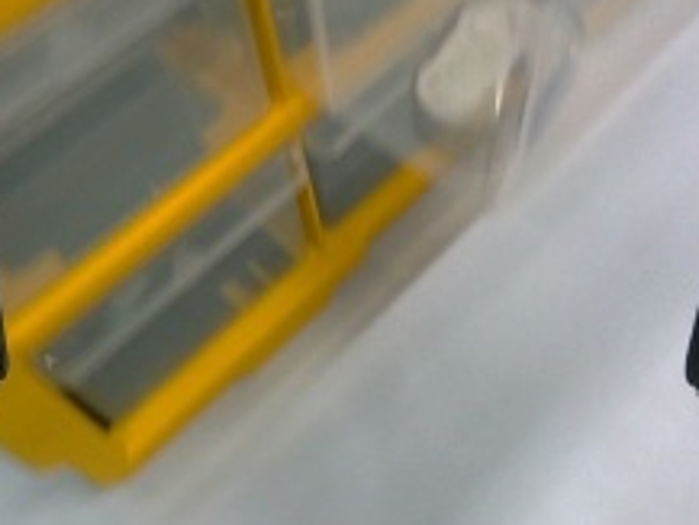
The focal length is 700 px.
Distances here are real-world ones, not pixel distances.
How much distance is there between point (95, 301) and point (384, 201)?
0.157 meters

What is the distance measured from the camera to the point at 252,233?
0.273 metres

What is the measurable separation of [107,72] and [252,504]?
0.615 feet

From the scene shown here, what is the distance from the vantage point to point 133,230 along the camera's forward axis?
21.6 cm

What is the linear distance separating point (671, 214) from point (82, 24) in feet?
0.937

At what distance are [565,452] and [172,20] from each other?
222mm

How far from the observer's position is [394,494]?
11.31 inches

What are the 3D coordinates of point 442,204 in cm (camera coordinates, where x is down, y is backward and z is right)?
(-2.9, -35.6, 4.6)

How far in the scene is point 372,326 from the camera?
32.5 cm

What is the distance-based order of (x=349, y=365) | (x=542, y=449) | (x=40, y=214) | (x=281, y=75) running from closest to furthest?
1. (x=40, y=214)
2. (x=281, y=75)
3. (x=542, y=449)
4. (x=349, y=365)

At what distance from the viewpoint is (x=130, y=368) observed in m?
0.261

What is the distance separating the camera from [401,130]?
0.213 m

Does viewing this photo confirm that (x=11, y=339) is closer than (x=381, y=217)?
Yes

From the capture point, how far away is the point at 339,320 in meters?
0.328

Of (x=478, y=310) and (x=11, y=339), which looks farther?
(x=478, y=310)

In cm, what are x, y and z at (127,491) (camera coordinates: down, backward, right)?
(9.7, -29.4, -9.5)

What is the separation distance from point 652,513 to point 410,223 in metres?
0.158

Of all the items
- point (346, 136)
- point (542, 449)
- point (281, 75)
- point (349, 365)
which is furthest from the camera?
point (349, 365)

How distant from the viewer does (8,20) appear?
14.2cm

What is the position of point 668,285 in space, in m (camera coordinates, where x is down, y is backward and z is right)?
(0.009, -0.325, 0.140)

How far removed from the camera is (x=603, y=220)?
13.53 inches

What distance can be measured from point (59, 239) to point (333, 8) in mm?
104

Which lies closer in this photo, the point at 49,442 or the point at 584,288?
the point at 49,442
